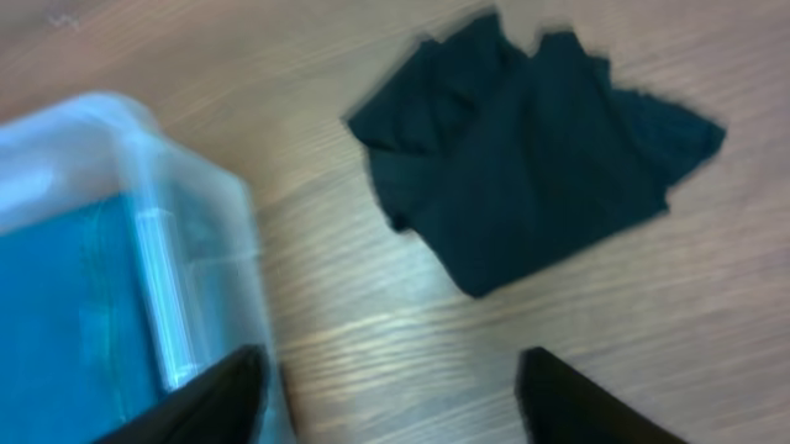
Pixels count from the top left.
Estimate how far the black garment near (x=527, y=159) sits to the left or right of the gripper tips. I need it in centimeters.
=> right: 9.8
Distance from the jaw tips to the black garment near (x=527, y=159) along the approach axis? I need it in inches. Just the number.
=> 8.4
